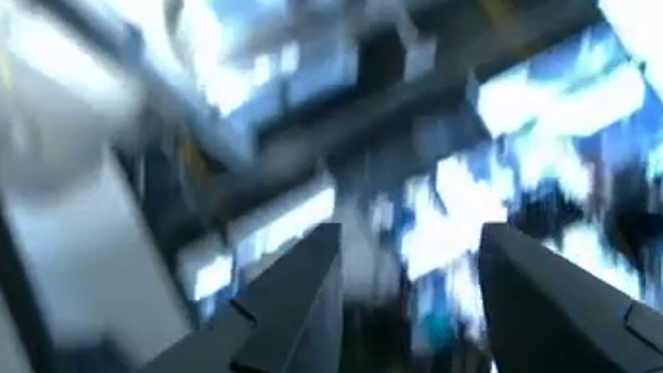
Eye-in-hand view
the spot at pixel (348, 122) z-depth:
134.7in
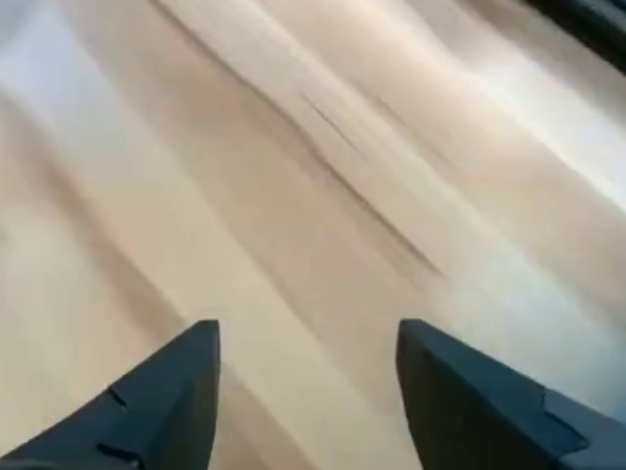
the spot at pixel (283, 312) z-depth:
9.0in
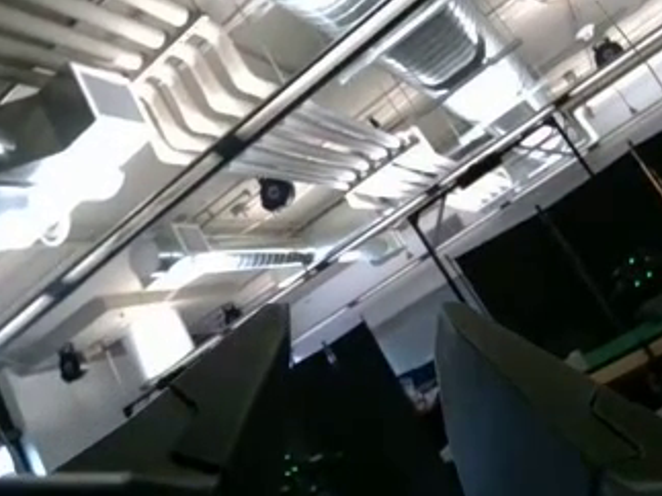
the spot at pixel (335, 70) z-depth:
127.4in
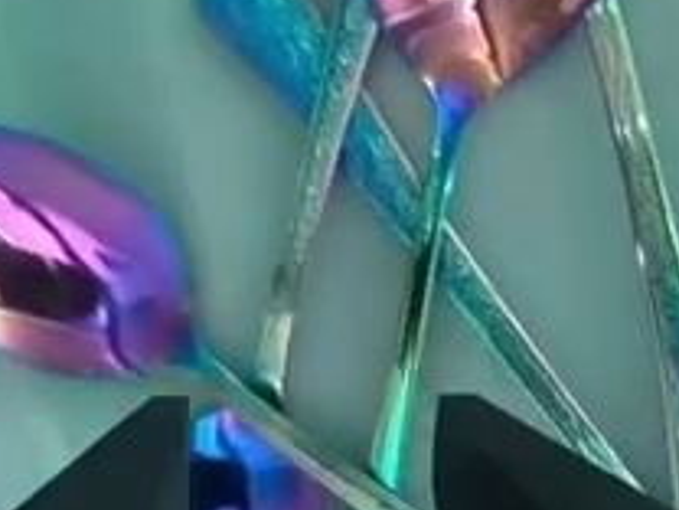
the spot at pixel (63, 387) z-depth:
8.8in
